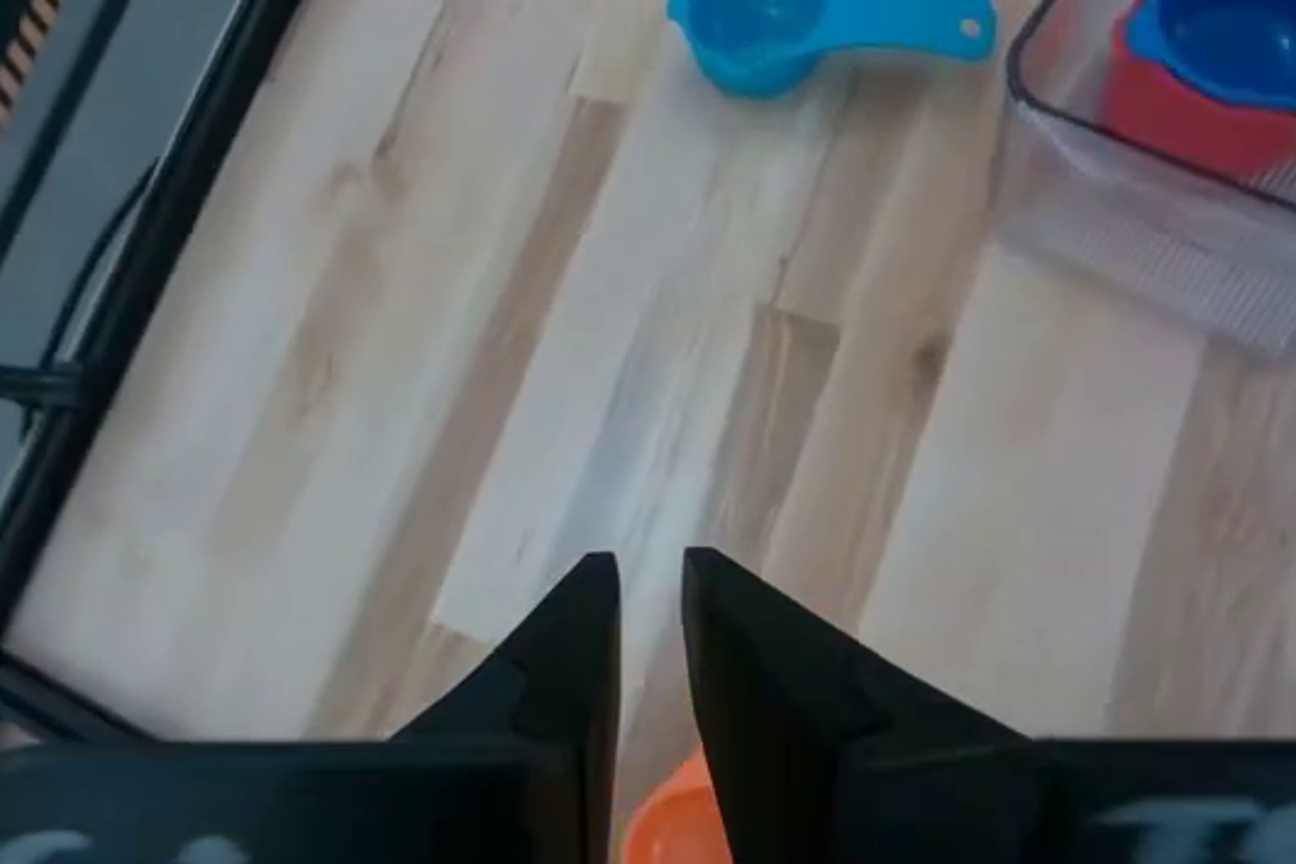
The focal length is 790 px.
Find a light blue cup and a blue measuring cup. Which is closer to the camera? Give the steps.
Light blue cup: at (757, 40), depth ≈ 36.0 cm
Blue measuring cup: at (1258, 50), depth ≈ 30.9 cm
Comparison: 30.9 < 36.0
Answer: blue measuring cup
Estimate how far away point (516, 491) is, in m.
0.367
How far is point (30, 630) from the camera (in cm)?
41.8
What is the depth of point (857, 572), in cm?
32.2
